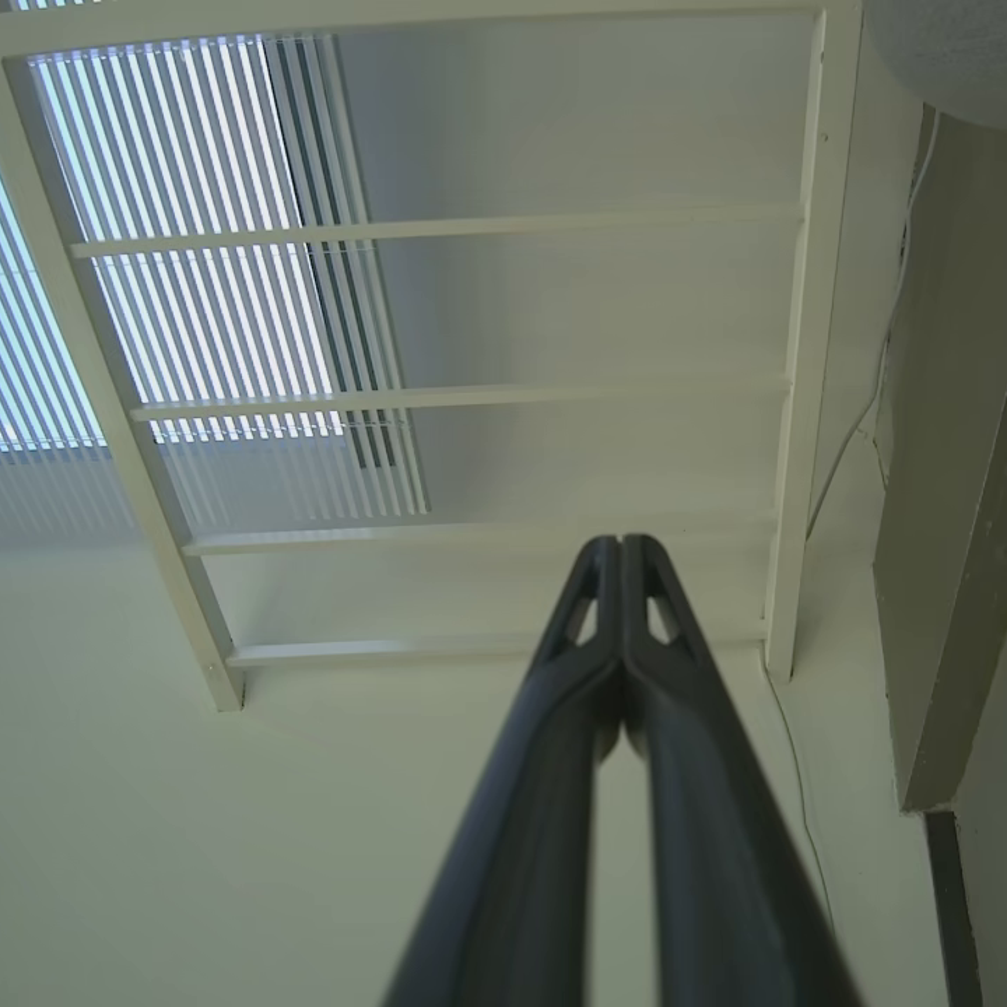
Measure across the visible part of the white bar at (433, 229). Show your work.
True size ≈ 84.4 cm
Edge pixels: (70, 248), (802, 210)
Apparent size = √((802 − 70)² + (248 − 210)²) = 733 px
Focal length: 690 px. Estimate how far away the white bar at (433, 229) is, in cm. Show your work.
Distance = focal length × true size ÷ apparent size = 690 × 84.4 ÷ 733 = 79.4 cm
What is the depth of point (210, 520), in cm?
107.7
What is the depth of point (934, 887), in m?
0.97
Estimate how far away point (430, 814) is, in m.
1.01
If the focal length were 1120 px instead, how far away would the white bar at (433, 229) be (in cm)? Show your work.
Distance = focal length × true size ÷ apparent size = 1120 × 84.4 ÷ 733 = 129.0 cm
